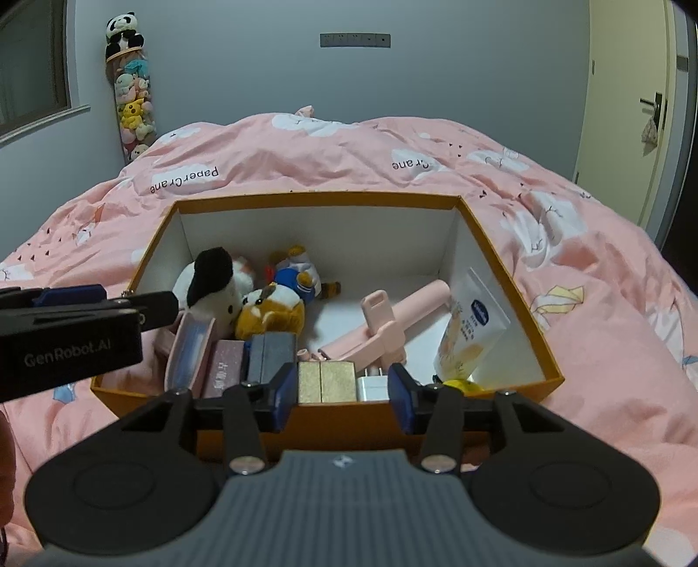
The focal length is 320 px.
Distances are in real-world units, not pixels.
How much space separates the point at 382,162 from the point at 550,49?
2061mm

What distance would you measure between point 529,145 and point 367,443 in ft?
8.05

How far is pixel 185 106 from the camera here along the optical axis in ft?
5.87

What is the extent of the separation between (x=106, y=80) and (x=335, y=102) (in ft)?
5.40

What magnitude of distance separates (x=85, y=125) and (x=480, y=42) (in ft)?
8.42

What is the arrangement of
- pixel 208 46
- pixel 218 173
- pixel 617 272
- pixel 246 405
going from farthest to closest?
1. pixel 208 46
2. pixel 218 173
3. pixel 617 272
4. pixel 246 405

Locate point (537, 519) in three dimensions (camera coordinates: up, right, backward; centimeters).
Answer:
(-3.7, 3.2, -3.7)

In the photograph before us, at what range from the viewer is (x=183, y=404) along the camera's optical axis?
0.08 metres

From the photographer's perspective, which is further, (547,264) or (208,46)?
(208,46)

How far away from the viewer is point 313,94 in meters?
1.80

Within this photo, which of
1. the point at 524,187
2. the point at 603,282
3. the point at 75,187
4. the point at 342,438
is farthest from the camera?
the point at 75,187

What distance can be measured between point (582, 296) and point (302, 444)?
313 mm

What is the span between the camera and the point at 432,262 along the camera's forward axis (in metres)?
0.39

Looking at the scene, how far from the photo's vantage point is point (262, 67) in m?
1.68

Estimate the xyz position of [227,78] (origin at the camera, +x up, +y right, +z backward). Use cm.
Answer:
(140.5, -76.1, -170.1)

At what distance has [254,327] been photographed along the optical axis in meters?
0.27

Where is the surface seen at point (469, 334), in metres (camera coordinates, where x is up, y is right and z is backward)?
(-0.033, 0.102, -0.250)

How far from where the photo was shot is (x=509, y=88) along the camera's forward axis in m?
1.68

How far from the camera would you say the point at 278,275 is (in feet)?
1.07

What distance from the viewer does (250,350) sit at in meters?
0.23

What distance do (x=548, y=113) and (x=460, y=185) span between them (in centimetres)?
196.3

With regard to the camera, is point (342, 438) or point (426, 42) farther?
point (426, 42)

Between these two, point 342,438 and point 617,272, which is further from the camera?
point 617,272
